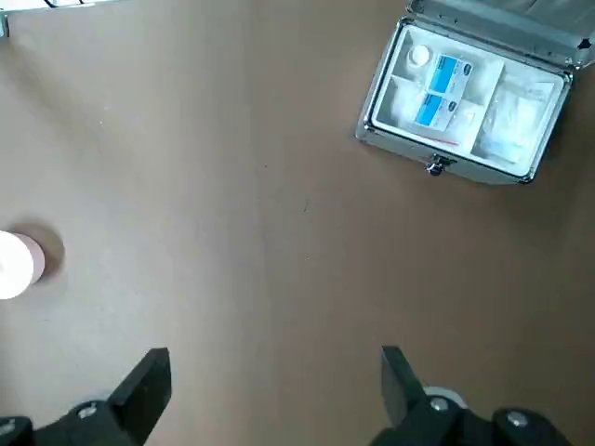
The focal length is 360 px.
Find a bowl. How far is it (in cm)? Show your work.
Pixel: (19, 263)
Edges: (22, 234), (22, 292)
Apparent size = 292 - 234 = 58 px
Actual size ~ 10.2 cm
Depth = focal length * actual size / apparent size = 360 * 10.2 / 58 = 63.3 cm
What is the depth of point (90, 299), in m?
0.658
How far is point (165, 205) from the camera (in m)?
0.635
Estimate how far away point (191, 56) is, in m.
0.608
